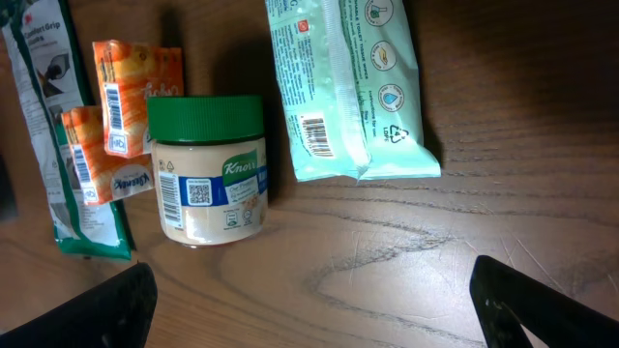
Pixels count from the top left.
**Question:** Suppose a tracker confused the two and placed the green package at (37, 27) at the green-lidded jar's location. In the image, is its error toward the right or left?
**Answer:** right

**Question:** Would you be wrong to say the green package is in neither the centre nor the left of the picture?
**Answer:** yes

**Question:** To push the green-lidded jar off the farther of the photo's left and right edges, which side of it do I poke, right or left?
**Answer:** left

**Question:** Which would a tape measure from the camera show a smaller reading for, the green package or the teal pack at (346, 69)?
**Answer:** the teal pack

